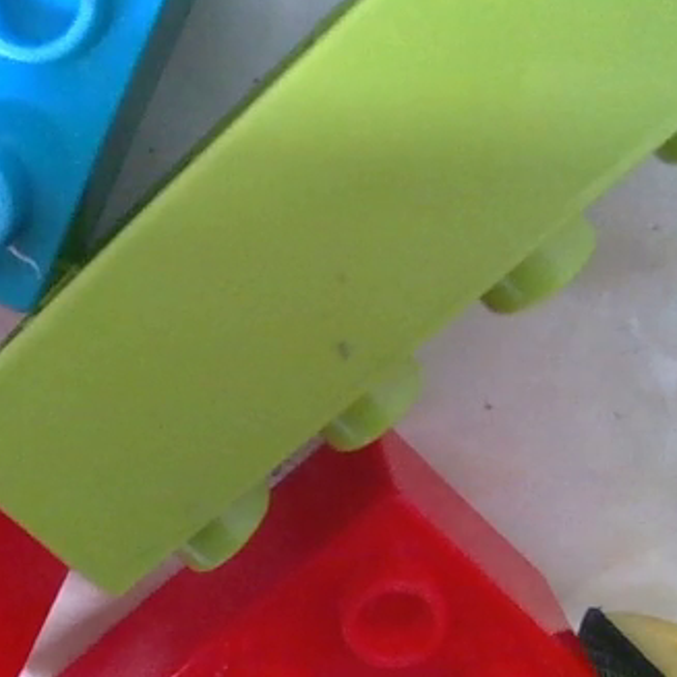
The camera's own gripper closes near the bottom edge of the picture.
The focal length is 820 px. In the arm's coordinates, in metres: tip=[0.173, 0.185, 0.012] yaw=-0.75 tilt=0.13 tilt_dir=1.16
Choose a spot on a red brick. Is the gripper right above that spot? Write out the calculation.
Red brick: pixel (292, 667)
Where the gripper would land: (254, 654)
Gap right in the image ≈ 0.003 m
Gap up in the image ≈ 0.010 m
Image right, in the arm's axes = (cos(yaw), sin(yaw)) = (cos(-0.75), sin(-0.75)) = (0.732, -0.682)
Image up, in the arm's axes = (-sin(yaw), cos(yaw)) = (0.682, 0.732)
Move = gap right * image right + gap up * image up = 0.003 * (0.732, -0.682) + 0.010 * (0.682, 0.732) = (0.009, 0.005) m
Target = tip + move = (0.173, 0.185) + (0.009, 0.005) = (0.182, 0.190) m
Distance to move = sqrt(0.009^2 + 0.005^2) = 0.010 m
Lined up (within 0.02 m)? 0.010 < 0.02, so yes
